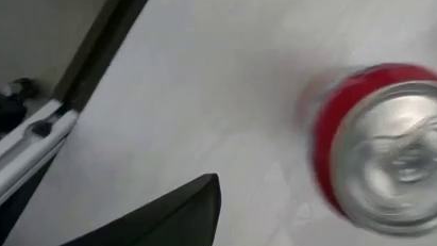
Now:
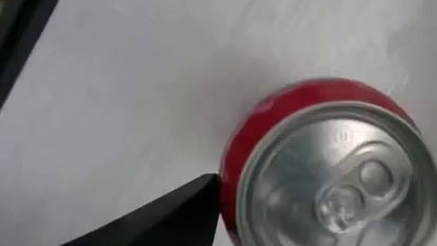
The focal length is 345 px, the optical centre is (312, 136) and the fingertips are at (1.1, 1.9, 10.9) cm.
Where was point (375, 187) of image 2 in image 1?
[436, 151]
